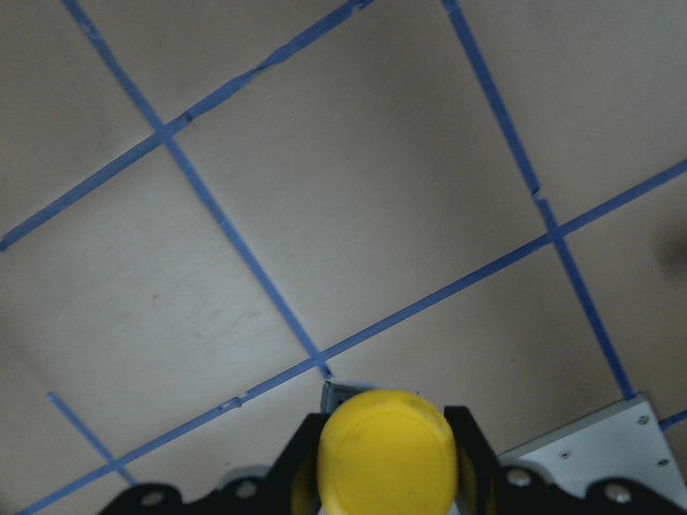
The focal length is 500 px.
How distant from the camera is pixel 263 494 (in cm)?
10.8

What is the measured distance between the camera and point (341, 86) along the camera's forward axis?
0.381m

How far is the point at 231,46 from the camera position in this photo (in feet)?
1.216

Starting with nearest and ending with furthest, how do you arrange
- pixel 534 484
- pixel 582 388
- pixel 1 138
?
pixel 534 484 < pixel 1 138 < pixel 582 388

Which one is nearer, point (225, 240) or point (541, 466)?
point (225, 240)

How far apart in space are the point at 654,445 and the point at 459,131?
0.376 meters

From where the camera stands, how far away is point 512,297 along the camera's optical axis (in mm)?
445

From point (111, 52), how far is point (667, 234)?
47.2 cm

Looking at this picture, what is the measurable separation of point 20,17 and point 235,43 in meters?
0.157

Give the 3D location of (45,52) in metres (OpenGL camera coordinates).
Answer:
(-0.224, 0.153, -0.370)

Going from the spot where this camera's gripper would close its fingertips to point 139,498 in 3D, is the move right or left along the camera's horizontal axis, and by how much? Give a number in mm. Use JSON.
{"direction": "left", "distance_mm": 55}

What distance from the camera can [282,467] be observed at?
12.1cm

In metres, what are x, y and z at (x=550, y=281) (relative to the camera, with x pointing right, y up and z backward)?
(0.180, -0.021, -0.440)

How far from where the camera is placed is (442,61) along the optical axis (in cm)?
37.6

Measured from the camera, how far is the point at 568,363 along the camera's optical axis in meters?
0.470

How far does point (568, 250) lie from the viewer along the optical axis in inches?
16.92

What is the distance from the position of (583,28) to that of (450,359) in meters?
0.294

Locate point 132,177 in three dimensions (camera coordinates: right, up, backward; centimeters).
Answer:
(-17.2, 6.5, -40.3)

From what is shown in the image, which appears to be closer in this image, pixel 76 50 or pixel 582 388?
pixel 76 50

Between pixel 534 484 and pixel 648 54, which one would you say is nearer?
pixel 534 484

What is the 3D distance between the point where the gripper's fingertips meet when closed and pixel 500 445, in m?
0.393

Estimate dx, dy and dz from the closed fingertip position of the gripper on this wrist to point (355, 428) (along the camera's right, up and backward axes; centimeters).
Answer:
(-0.9, 1.2, 2.6)

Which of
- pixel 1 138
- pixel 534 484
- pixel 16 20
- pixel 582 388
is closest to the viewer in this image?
pixel 534 484

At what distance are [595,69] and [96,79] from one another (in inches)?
14.92

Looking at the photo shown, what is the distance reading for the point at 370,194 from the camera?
0.411m

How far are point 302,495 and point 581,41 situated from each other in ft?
1.250

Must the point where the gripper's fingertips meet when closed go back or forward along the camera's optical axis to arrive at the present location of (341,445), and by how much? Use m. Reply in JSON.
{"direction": "back", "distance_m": 0.028}
